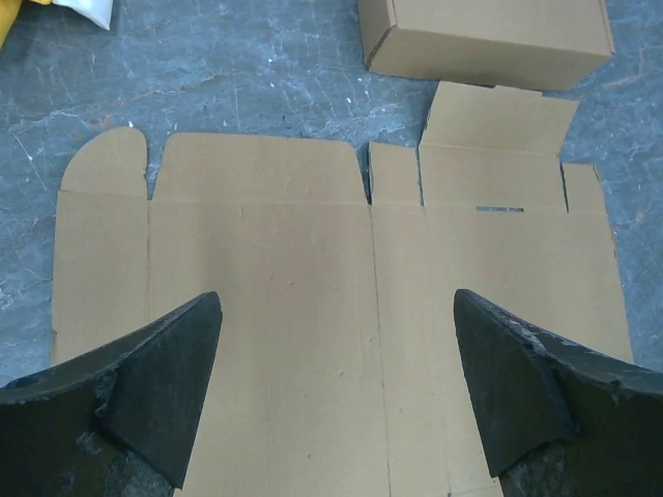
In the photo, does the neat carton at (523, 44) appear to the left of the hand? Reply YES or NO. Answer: NO.
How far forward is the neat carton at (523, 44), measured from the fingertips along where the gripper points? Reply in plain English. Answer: It's 30.8cm.
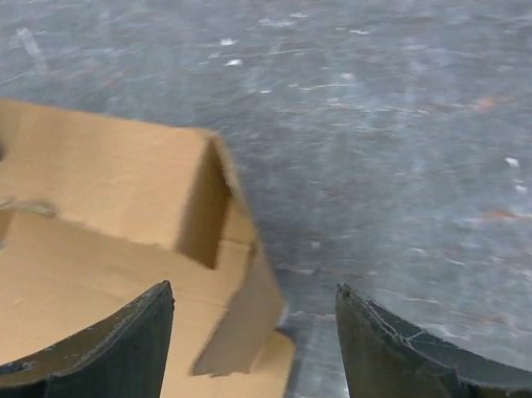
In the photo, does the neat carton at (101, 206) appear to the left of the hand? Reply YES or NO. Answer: YES.
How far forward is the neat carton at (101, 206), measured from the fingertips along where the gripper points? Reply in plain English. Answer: It's 6.2cm.
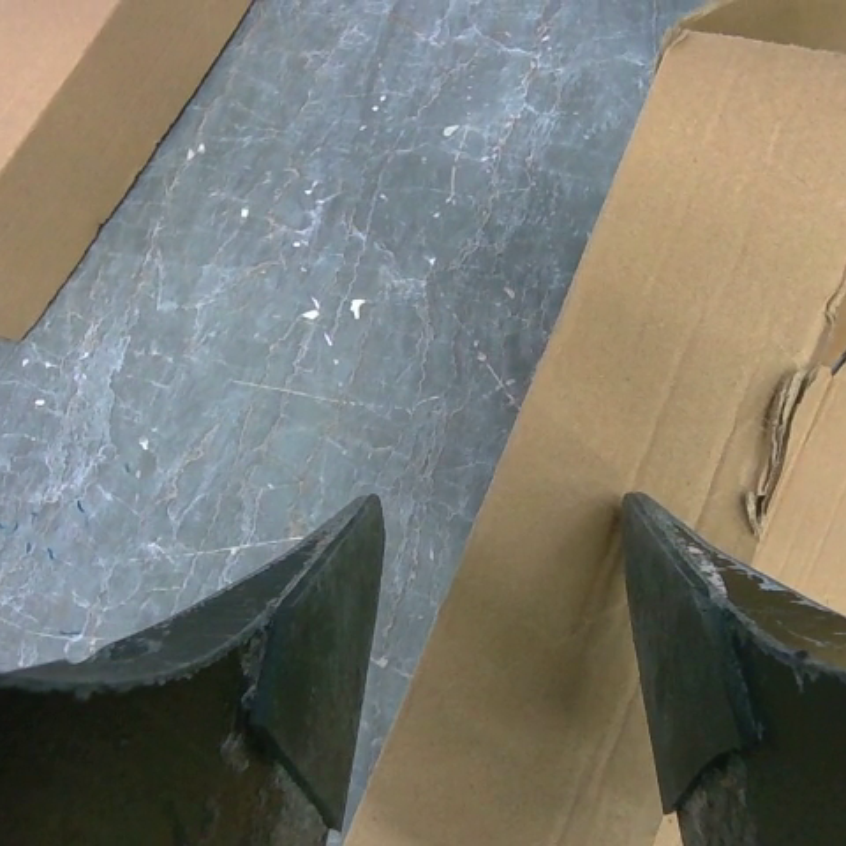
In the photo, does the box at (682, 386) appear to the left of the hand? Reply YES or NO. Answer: NO.
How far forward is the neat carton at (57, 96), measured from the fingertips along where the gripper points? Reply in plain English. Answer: It's 26.0cm.
